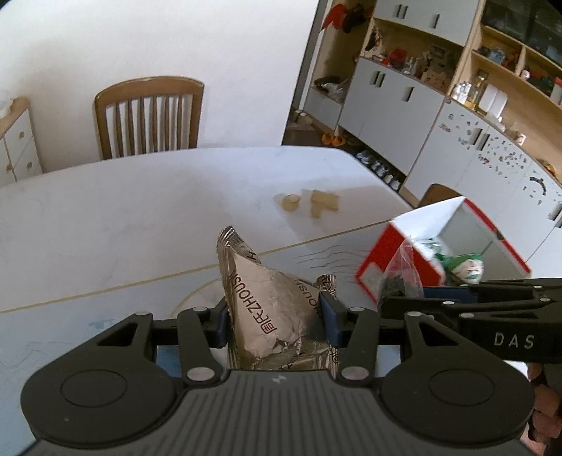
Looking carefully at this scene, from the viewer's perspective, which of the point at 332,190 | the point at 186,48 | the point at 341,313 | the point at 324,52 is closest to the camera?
the point at 341,313

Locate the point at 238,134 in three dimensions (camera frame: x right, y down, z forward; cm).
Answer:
(-20.5, -51.8, 128.0)

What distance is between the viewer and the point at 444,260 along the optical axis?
0.38 meters

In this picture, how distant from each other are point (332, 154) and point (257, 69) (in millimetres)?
751

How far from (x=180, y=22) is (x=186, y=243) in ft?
3.19

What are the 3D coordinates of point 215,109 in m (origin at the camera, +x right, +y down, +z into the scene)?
(-0.296, -0.589, 1.114)

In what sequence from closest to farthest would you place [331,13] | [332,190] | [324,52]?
[332,190] → [331,13] → [324,52]

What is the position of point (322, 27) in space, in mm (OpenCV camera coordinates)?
(486, -2290, 2193)

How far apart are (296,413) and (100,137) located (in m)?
1.13

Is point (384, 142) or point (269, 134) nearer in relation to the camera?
point (269, 134)

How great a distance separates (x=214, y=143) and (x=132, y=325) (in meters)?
1.29

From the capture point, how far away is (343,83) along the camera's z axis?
2.40 m

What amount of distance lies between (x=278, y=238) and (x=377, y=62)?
7.846 feet

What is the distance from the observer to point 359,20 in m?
2.08

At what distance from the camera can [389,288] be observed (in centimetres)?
16.3

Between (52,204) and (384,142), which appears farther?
(384,142)

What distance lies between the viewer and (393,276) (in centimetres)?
16.4

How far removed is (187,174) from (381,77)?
2251 millimetres

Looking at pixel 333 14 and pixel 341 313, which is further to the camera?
pixel 333 14

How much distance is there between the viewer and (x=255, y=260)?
14.7 centimetres

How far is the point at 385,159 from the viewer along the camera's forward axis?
2169 mm

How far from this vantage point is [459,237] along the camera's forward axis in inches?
17.46

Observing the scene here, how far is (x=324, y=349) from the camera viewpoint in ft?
0.39
